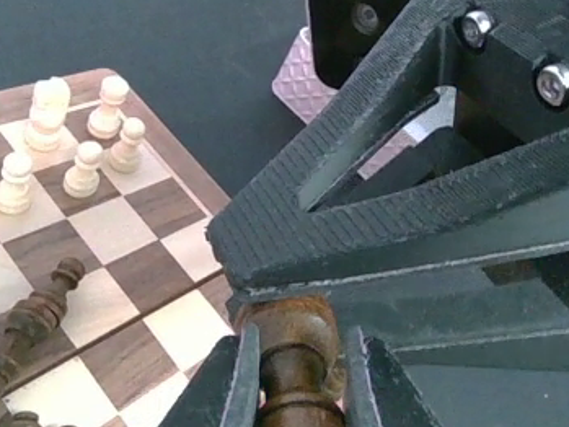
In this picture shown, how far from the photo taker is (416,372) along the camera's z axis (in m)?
0.351

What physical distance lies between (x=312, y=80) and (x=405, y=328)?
329mm

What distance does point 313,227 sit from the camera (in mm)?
100

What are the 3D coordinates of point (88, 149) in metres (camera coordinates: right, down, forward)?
(-0.087, -0.029, 0.286)

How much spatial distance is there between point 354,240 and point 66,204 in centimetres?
22.7

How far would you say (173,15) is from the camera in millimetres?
473

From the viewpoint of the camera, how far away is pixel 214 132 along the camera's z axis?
0.406m

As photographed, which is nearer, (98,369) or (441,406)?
(98,369)

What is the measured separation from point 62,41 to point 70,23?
2.1 centimetres

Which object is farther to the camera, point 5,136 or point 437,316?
point 5,136

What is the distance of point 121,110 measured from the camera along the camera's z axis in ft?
1.142

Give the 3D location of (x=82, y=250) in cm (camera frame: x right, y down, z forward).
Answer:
(-8.8, 1.6, 28.4)

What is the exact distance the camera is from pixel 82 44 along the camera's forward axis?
0.410 metres

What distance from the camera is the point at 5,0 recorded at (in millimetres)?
408

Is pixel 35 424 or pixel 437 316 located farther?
pixel 35 424

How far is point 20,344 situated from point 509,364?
0.583 ft

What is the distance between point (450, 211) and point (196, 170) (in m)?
0.257

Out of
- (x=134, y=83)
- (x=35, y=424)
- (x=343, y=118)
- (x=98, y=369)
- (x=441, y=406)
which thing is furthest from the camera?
(x=134, y=83)

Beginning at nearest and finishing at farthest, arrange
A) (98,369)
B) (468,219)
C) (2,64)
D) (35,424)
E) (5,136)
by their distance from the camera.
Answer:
(468,219), (35,424), (98,369), (5,136), (2,64)

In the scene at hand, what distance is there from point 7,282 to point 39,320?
0.032 m

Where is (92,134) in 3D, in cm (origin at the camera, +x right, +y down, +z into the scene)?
(-9.9, -4.1, 32.8)

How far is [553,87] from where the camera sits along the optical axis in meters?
0.103

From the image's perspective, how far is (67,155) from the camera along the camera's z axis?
314 millimetres
